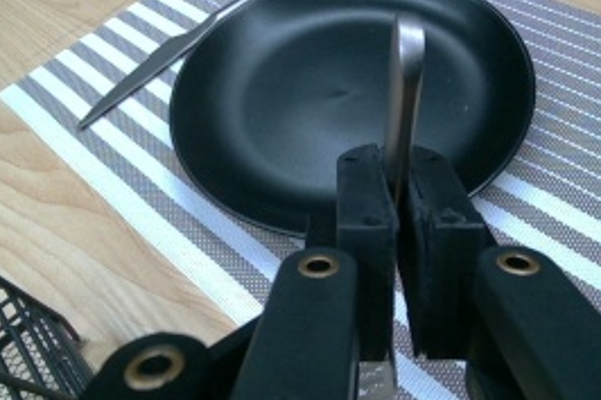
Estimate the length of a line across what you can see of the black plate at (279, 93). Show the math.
Actual size ≈ 20.8 cm
Opposite edges: (172, 138), (526, 52)
Size in the image = √((526 - 172)² + (138 - 52)²) = 364 px
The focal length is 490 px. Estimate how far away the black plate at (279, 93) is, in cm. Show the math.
Distance from the camera = focal length × actual size / size in the image = 490 × 20.8 / 364 = 28.0 cm
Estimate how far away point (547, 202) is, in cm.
25.4
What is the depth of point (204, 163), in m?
0.267
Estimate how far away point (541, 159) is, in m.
0.270
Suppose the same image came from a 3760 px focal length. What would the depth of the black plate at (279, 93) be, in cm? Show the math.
Distance from the camera = focal length × actual size / size in the image = 3760 × 20.8 / 364 = 214.9 cm
